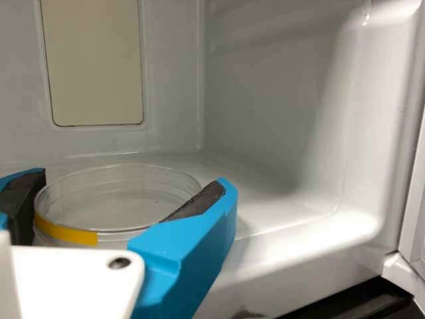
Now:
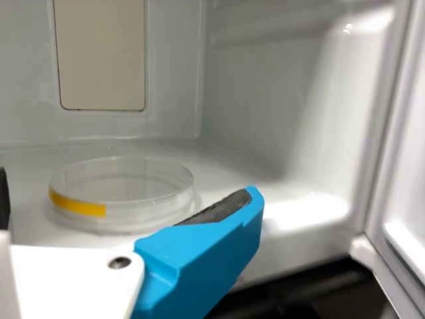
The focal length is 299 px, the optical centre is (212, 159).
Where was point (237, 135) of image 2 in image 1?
[243, 145]
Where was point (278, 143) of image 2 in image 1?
[290, 152]
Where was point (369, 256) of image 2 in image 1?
[406, 278]
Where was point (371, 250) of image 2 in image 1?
[408, 271]
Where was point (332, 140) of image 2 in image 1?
[354, 146]
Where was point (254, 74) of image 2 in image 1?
[259, 79]
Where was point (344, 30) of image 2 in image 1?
[362, 23]
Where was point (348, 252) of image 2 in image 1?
[381, 275]
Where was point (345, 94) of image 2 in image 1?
[367, 94]
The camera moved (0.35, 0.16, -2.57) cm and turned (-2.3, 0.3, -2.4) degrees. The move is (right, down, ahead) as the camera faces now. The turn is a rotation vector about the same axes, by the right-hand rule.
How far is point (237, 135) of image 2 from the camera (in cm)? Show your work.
Match in image 1: (243, 145)
Lens distortion: small
With the camera's turn undone = (243, 145) rotated by (2.3, -0.3, 2.4) degrees = (242, 134)
Parallax in x = 242 - 237 = 5 px, too small to triangulate
Estimated depth ~ 37.0 cm
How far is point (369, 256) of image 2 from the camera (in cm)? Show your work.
Match in image 1: (406, 278)
Lens distortion: small
With the camera's turn undone = (406, 278) rotated by (2.3, -0.3, 2.4) degrees = (396, 272)
Parallax in x = 396 - 369 = 27 px
Pixels from centre = 396 - 212 = 184 px
Depth = (focal length * move right - pixels from centre * move ahead) / parallax = (299 * 0.35 - 184 * (-2.57)) / 27 = (104.65 - (-472.88)) / 27 = 577.53 / 27 = 21.4 cm
